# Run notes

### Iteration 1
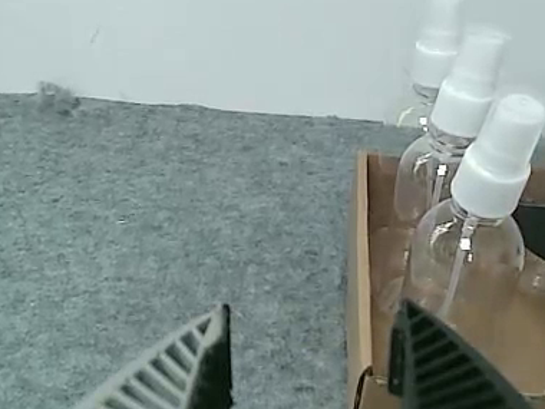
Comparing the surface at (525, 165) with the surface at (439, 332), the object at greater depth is the surface at (525, 165).
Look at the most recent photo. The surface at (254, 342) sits 33.4 centimetres from the camera.

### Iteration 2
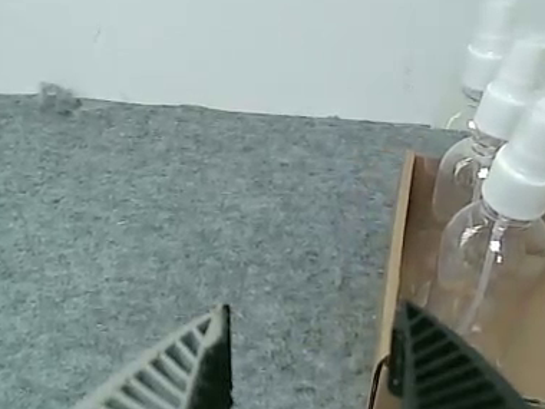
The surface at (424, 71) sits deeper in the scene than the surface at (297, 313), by 16.1 centimetres.
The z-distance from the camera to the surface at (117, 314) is 35.1 centimetres.
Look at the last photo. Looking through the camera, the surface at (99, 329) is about 34.1 centimetres away.
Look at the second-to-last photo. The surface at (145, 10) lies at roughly 50.9 centimetres from the camera.

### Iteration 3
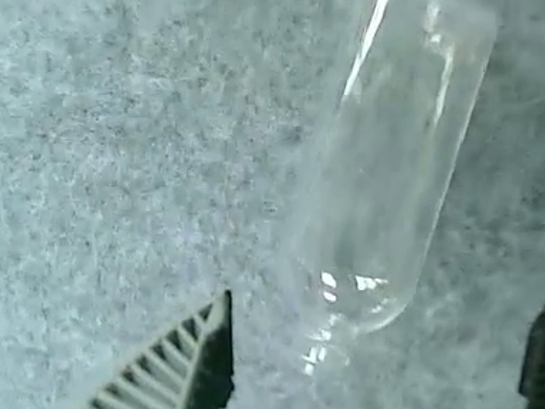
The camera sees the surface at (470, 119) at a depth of 21.3 centimetres.
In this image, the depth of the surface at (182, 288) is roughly 23.5 centimetres.
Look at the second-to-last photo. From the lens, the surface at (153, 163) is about 47.7 centimetres away.
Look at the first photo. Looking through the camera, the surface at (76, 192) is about 44.5 centimetres away.

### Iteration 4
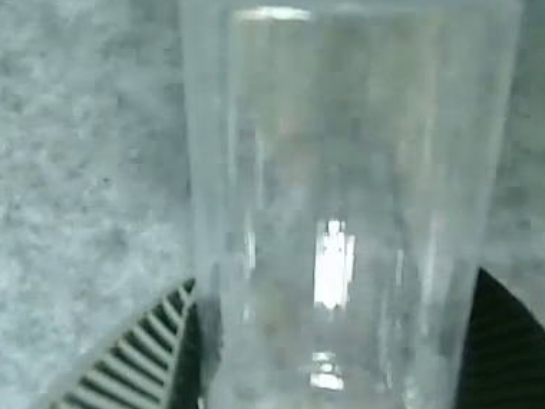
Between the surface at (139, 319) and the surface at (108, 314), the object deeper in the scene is the surface at (108, 314).
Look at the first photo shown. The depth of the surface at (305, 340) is 33.6 centimetres.
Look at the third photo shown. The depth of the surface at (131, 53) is 25.1 centimetres.
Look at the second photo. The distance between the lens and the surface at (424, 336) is 11.6 centimetres.
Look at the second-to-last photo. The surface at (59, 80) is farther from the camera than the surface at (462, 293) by 4.7 centimetres.
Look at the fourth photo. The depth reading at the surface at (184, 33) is 12.8 centimetres.
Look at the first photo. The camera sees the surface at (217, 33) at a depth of 51.4 centimetres.
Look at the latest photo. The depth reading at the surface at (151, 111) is 13.5 centimetres.
